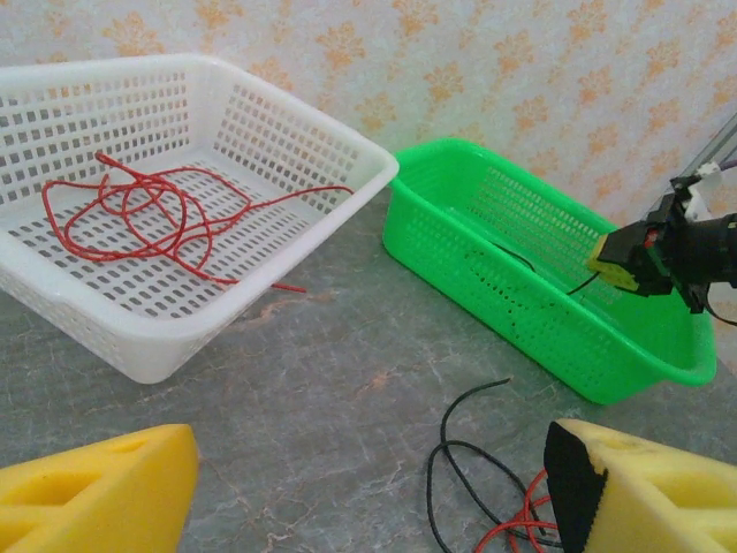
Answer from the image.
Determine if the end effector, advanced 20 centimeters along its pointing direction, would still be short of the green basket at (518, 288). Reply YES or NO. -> YES.
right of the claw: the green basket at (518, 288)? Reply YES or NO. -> YES.
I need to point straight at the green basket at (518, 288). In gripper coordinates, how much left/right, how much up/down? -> Right 14.3 centimeters, down 12.6 centimeters.
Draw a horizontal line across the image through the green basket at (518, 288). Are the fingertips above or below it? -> Below.
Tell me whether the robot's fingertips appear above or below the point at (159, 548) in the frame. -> Above.
